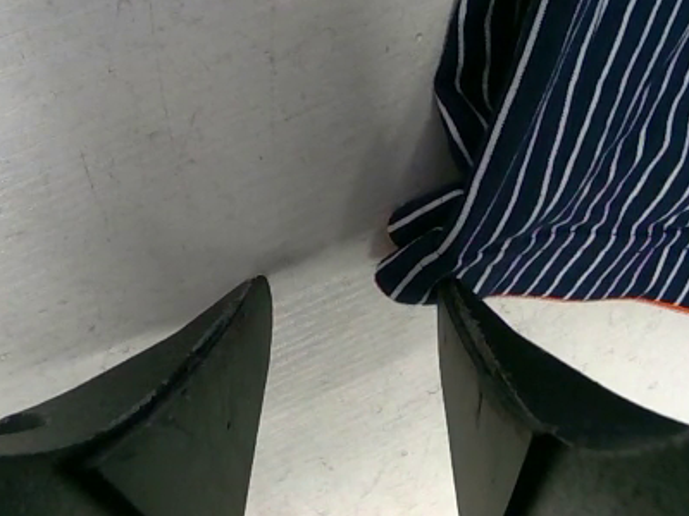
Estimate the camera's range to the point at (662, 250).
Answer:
About 178 millimetres from the camera.
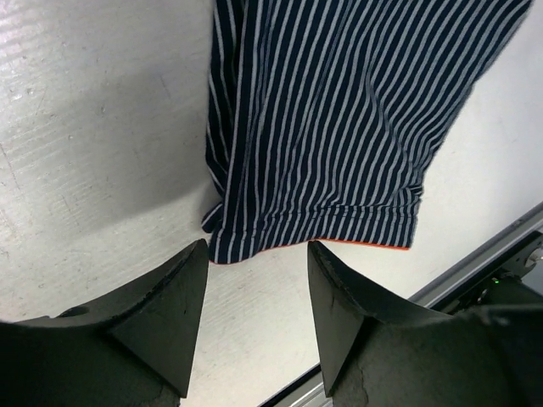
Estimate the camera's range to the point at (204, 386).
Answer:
About 252 millimetres from the camera.
